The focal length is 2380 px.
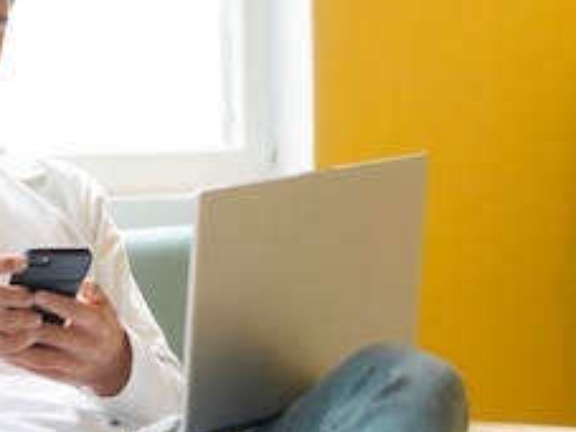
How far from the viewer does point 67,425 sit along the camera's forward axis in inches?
93.3

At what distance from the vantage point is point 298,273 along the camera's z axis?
213cm

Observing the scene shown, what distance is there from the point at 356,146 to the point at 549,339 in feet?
1.77

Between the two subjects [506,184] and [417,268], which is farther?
[506,184]

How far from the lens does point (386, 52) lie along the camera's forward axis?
3.36 metres

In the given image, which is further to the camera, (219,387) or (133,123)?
(133,123)

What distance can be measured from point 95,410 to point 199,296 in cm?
42

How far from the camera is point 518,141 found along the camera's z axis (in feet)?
11.8

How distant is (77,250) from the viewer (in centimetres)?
215

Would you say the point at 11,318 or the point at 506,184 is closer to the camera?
the point at 11,318

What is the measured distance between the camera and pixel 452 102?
347 cm

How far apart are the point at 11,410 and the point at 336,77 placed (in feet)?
3.47

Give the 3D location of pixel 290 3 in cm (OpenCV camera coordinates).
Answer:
(0, -29, 330)

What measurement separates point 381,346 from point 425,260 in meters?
1.42

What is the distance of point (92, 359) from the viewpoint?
230 centimetres

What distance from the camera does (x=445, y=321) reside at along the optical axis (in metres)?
3.48

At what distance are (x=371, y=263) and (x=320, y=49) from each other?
41.5 inches

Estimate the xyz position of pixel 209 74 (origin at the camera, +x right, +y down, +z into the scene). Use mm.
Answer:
(-109, -196, 3311)

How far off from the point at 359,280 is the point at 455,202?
1.28 m

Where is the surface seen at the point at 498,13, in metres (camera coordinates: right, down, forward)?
(0.31, -0.30, 3.55)

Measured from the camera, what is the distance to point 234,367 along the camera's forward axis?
6.88 feet
